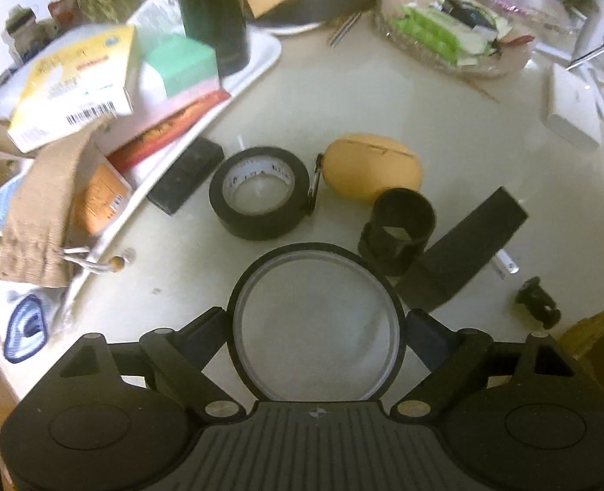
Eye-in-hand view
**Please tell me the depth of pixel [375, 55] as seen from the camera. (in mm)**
Roughly 330 mm from the viewpoint.

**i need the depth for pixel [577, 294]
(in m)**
Roughly 0.197 m.

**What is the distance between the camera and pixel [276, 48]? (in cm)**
Maybe 31.0 cm.

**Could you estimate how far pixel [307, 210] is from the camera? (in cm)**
Looks like 22.9 cm.

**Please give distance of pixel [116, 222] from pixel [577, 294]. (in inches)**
approx 14.7 in

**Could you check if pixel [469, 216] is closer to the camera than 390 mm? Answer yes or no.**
Yes.

